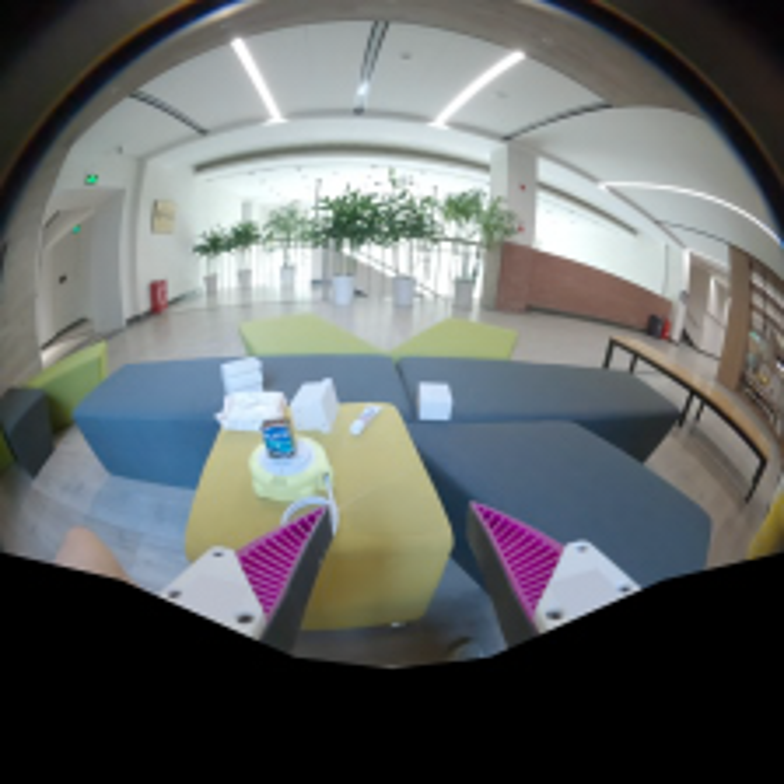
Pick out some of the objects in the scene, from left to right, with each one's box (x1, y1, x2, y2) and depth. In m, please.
1. dark blue ottoman: [74, 354, 413, 486], 0.713 m
2. red fire extinguisher box: [150, 280, 168, 312], 3.798 m
3. potted plant: [192, 228, 231, 294], 4.896 m
4. potted plant: [228, 220, 262, 287], 5.044 m
5. green ottoman: [238, 315, 382, 357], 1.431 m
6. pale yellow round stand: [248, 438, 332, 500], 0.455 m
7. potted plant: [262, 203, 308, 287], 5.196 m
8. white box: [290, 378, 340, 434], 0.599 m
9. potted plant: [315, 189, 382, 304], 3.583 m
10. white remote control: [350, 406, 382, 434], 0.667 m
11. potted plant: [378, 172, 438, 308], 3.744 m
12. green ottoman: [388, 318, 518, 360], 1.528 m
13. dark blue ottoman: [399, 357, 679, 462], 0.901 m
14. dark blue ottoman: [410, 424, 710, 588], 0.565 m
15. white box: [416, 382, 452, 420], 0.780 m
16. potted plant: [441, 189, 518, 308], 3.955 m

